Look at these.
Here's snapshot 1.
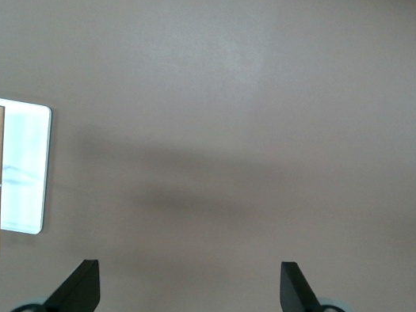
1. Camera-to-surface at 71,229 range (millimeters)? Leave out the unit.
580
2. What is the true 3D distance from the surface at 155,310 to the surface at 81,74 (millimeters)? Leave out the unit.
471
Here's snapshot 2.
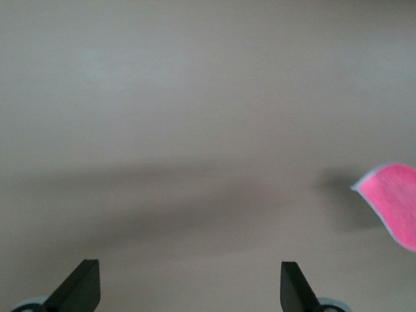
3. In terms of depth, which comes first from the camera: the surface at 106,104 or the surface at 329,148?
surface at 106,104
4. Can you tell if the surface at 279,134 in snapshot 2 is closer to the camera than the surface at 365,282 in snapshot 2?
yes
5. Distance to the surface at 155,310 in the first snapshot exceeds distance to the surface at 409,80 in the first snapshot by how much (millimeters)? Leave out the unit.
96
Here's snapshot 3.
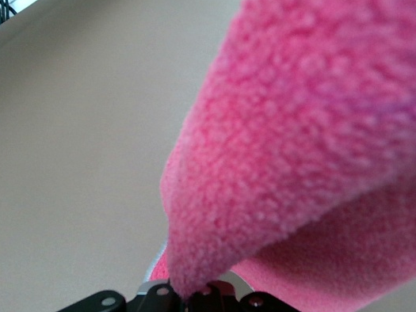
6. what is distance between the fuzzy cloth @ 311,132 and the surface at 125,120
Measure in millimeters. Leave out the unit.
380
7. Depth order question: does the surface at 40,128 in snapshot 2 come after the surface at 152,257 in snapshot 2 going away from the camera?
no
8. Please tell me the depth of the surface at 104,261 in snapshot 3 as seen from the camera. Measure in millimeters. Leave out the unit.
325
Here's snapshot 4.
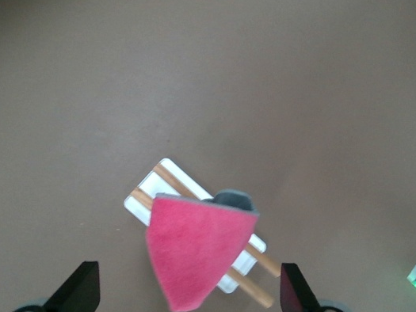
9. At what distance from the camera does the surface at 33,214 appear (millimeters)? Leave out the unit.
475
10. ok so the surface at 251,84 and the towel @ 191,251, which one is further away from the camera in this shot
surface at 251,84
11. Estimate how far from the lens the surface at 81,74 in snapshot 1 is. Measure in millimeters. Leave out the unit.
520
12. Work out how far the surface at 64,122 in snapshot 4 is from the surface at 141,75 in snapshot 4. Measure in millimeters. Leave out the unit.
146
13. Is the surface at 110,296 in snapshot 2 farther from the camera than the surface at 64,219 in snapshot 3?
yes
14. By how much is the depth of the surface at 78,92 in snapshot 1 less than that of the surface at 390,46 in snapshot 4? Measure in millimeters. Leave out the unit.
95
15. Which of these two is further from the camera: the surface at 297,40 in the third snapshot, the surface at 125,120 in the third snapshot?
surface at 125,120 in the third snapshot
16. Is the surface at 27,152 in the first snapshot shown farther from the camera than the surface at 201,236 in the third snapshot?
yes
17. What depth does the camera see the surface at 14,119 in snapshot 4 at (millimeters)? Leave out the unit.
478
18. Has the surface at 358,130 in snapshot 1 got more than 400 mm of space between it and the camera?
yes
